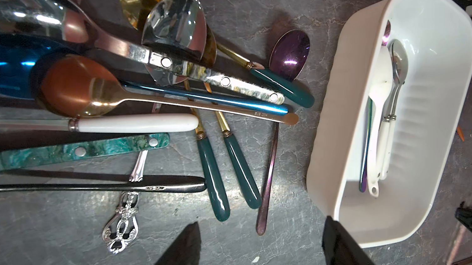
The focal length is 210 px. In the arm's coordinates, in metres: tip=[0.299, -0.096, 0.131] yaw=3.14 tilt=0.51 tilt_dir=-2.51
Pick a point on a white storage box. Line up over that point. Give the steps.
White storage box: at (430, 25)
Spot straight below the gripper: (214, 152)
Offset right in the image ~ 0.250 m
Offset up in the image ~ 0.118 m
Image right, in the arm's axes = (cos(yaw), sin(yaw)) = (cos(3.14), sin(3.14)) = (-1.000, 0.002)
Image up, in the arm's axes = (-sin(yaw), cos(yaw)) = (-0.002, -1.000)
Move = offset right * image right + offset up * image up = 0.250 * (-1.000, 0.002) + 0.118 * (-0.002, -1.000) = (-0.250, -0.117) m
New position = tip + move = (0.299, -0.096) + (-0.250, -0.117) = (0.049, -0.213) m
Length of the move = sqrt((-0.250)**2 + (-0.117)**2) = 0.276 m
Lined up before moving (within 0.02 m)? 0.276 >= 0.02, so no
